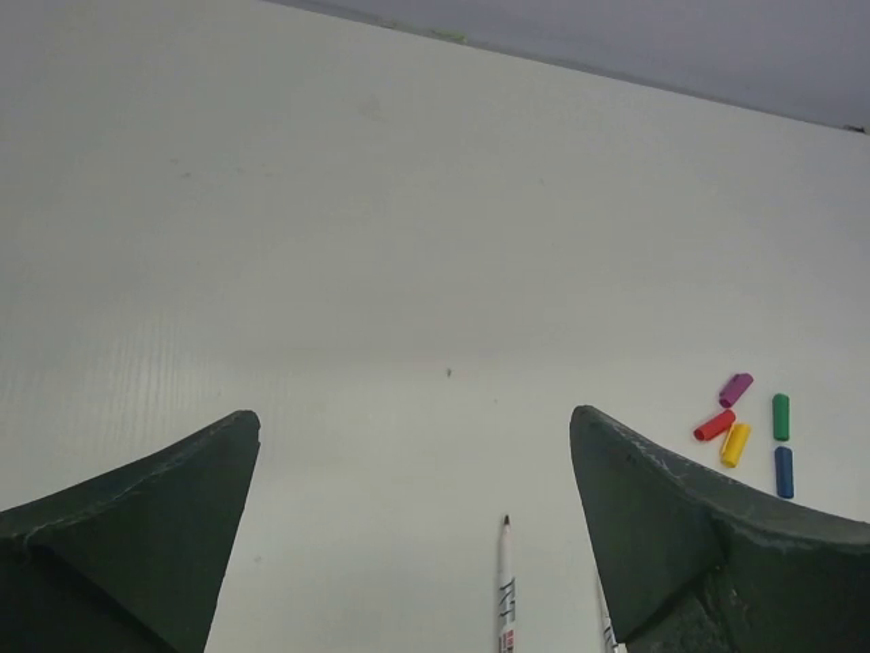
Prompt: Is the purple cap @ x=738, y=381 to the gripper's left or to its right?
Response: right

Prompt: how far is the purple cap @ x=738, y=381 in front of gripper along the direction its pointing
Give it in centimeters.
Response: 19.5

